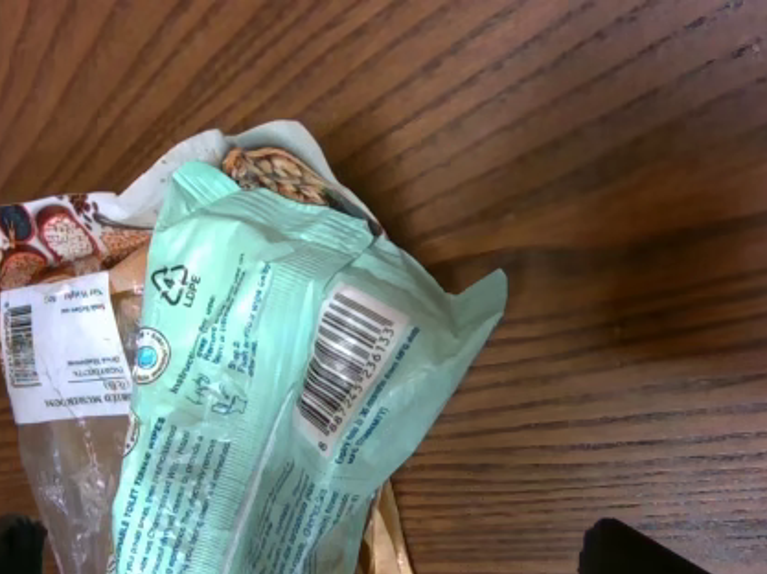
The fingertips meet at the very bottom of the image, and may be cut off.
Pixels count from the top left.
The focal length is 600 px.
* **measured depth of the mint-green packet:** 0.12 metres
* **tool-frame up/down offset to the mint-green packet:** up 0.02 metres
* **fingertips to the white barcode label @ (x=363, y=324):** 0.04 metres
